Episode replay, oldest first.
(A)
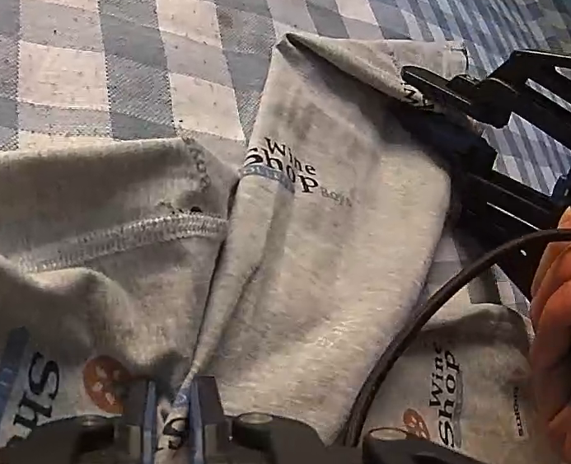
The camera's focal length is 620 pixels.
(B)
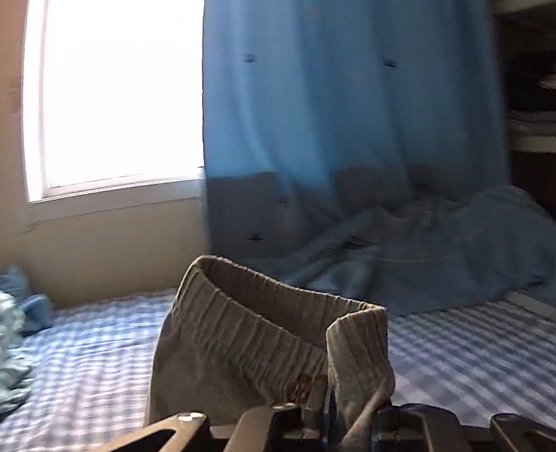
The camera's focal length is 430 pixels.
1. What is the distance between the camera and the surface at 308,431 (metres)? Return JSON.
{"result_m": 0.094}
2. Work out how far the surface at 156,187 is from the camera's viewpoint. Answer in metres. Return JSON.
{"result_m": 1.144}
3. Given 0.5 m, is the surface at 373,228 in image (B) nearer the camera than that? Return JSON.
{"result": false}
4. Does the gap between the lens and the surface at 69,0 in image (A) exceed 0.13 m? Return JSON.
{"result": true}
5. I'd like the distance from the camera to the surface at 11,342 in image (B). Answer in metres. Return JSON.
{"result_m": 0.688}
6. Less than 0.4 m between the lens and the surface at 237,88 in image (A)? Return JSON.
{"result": true}
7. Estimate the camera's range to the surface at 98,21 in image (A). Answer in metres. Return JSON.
{"result_m": 0.199}
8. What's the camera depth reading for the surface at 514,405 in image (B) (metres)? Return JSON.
{"result_m": 0.499}
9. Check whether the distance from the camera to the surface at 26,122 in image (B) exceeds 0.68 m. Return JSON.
{"result": true}
